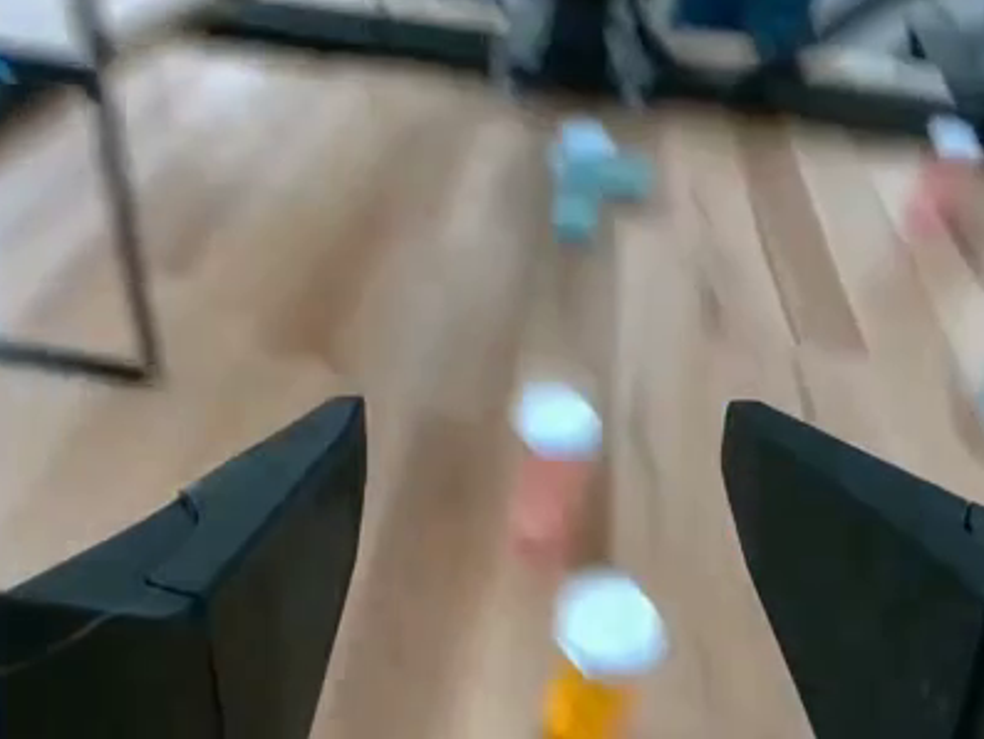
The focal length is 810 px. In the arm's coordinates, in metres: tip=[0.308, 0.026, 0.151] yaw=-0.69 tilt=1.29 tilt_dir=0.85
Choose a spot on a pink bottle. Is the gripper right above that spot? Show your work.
Pink bottle: at (558, 427)
Where the gripper would land: below the image
Error right in the image: about 0.023 m
Error up in the image: about 0.115 m
Image right, in the arm's axes = (cos(yaw), sin(yaw)) = (cos(-0.69), sin(-0.69)) = (0.771, -0.637)
Image up, in the arm's axes = (-sin(yaw), cos(yaw)) = (0.637, 0.771)
Move = error right * image right + error up * image up = 0.023 * (0.771, -0.637) + 0.115 * (0.637, 0.771) = (0.091, 0.074) m
New position = tip + move = (0.308, 0.026) + (0.091, 0.074) = (0.399, 0.100) m
Length of the move = sqrt(0.091^2 + 0.074^2) = 0.117 m
Lined up (within 0.02 m)? 0.117 >= 0.02, so no
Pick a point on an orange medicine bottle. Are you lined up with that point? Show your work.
Orange medicine bottle: at (608, 616)
Where the gripper would land: below the image
Error right in the image: about 0.032 m
Error up in the image: about 0.046 m
Image right, in the arm's axes = (cos(yaw), sin(yaw)) = (cos(-0.69), sin(-0.69)) = (0.771, -0.637)
Image up, in the arm's axes = (-sin(yaw), cos(yaw)) = (0.637, 0.771)
Move = error right * image right + error up * image up = 0.032 * (0.771, -0.637) + 0.046 * (0.637, 0.771) = (0.054, 0.015) m
New position = tip + move = (0.308, 0.026) + (0.054, 0.015) = (0.362, 0.041) m
Length of the move = sqrt(0.054^2 + 0.015^2) = 0.056 m
Lined up (within 0.02 m)? 0.056 >= 0.02, so no
